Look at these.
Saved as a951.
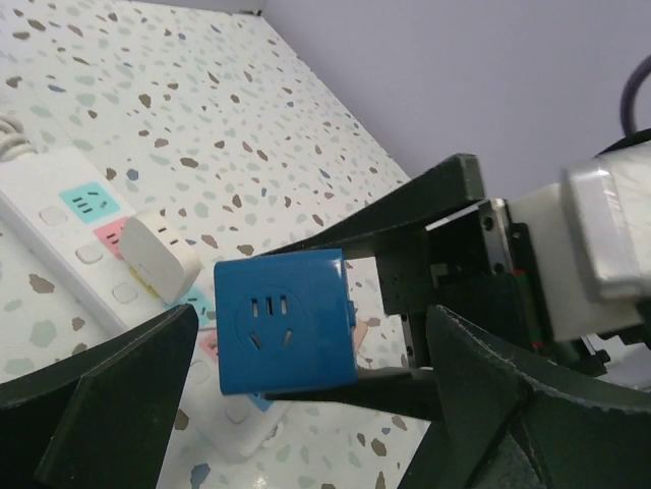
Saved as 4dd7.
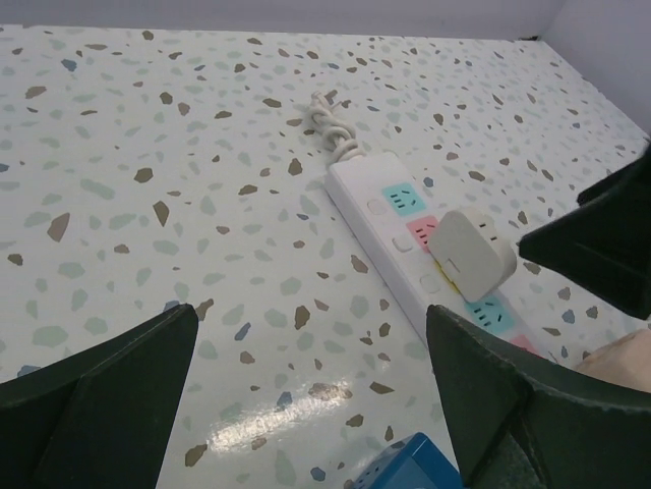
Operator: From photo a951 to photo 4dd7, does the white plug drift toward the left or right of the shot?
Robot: Right
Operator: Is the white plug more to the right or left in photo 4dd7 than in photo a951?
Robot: Right
